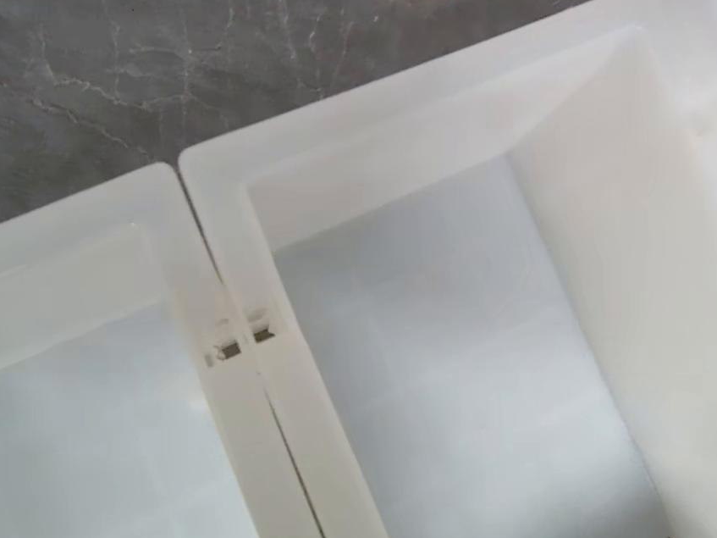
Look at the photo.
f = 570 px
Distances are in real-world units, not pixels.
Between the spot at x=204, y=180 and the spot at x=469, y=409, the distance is 12 centimetres.
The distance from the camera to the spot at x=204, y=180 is 12 centimetres.
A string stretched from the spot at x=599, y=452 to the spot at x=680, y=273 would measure 7 centimetres.
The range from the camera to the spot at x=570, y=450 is 20 centimetres.
